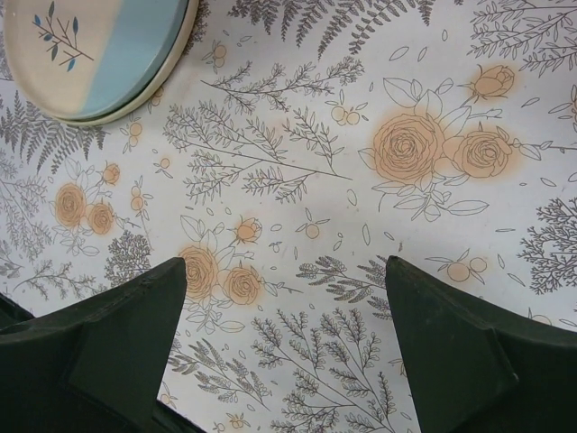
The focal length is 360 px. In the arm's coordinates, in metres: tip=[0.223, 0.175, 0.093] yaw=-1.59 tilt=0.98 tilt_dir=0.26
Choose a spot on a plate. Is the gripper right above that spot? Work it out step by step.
Plate: pixel (83, 58)
Spot straight below the gripper: (336, 256)
Error right in the image ≈ -0.206 m
Error up in the image ≈ 0.159 m
Image right, in the arm's axes = (cos(yaw), sin(yaw)) = (cos(-1.59), sin(-1.59)) = (-0.019, -1.000)
Image up, in the arm's axes = (-sin(yaw), cos(yaw)) = (1.000, -0.019)
Move = error right × image right + error up × image up = -0.206 × (-0.019, -1.000) + 0.159 × (1.000, -0.019) = (0.163, 0.203) m
New position = tip + move = (0.223, 0.175) + (0.163, 0.203) = (0.386, 0.378) m
Distance to move = √(0.163² + 0.203²) = 0.260 m
Lined up (within 0.02 m)? 0.260 ≥ 0.02, so no
